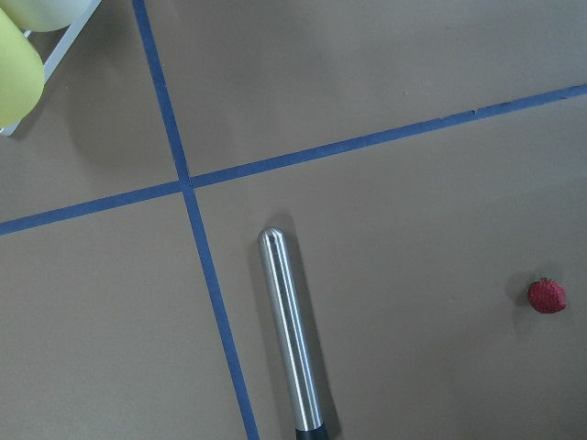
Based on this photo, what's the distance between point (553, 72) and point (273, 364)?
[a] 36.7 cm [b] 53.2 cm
[a]
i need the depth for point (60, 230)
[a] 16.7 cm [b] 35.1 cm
[b]
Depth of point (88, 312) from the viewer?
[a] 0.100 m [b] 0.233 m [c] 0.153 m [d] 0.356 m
[d]
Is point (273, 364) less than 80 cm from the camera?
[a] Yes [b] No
[a]
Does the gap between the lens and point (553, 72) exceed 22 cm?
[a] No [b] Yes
[b]
